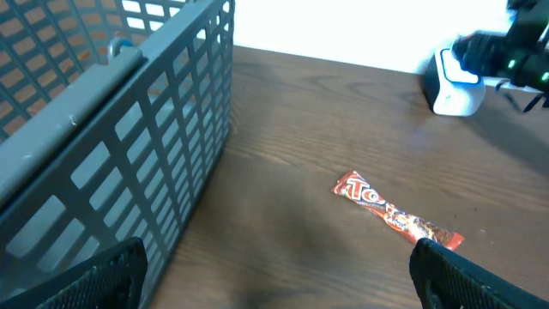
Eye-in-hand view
Could you check if the surface at (360, 294) is closer to the camera than 80cm? (yes/no) -> Yes.
Figure out whether the surface at (241, 232) or the surface at (497, 83) is nearer the camera. Reply in plain English. -> Should be the surface at (241, 232).
Need the closer of the surface at (282, 44) and the surface at (165, 158) to the camera. Reply in plain English. -> The surface at (165, 158), it seems.
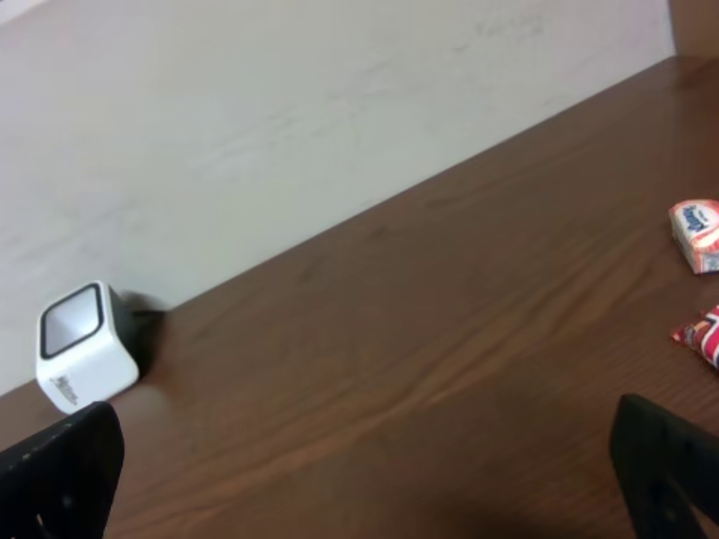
Could you check if the surface at (541, 95) is closer to the camera than 100cm? (yes/no) -> Yes.
Figure out whether the surface at (92, 303) or the surface at (385, 376) is nearer the camera. Reply in plain English. -> Should be the surface at (385, 376).
Need the closer of the surface at (171, 428) and the surface at (286, 448) to the camera. Reply in plain English. -> The surface at (286, 448), it seems.
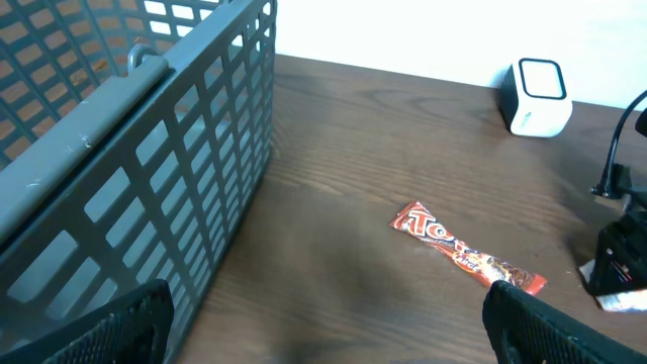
Could you check if the surface at (317, 276) is closer to the camera than 20cm? (yes/no) -> No.
Figure out whether the surface at (56, 110) or the surface at (234, 124) is nearer the camera. Reply in plain English. -> Should be the surface at (234, 124).
Need the closer of the surface at (43, 138) and the surface at (174, 135) to the camera. Reply in plain English. -> The surface at (43, 138), it seems.
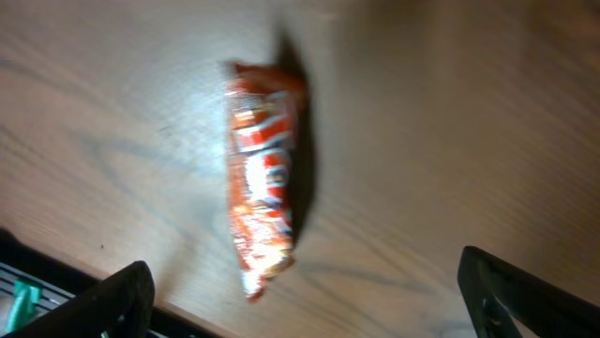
Could you check if the surface at (102, 188) is closer to the camera than 60cm? (yes/no) -> Yes.
Figure out whether the surface at (164, 263) or the surface at (548, 60) is nearer the camera. Reply in plain English. -> Should be the surface at (548, 60).
Need the closer of the surface at (427, 30) and the surface at (335, 306) to the camera. Reply in plain English. -> The surface at (427, 30), it seems.
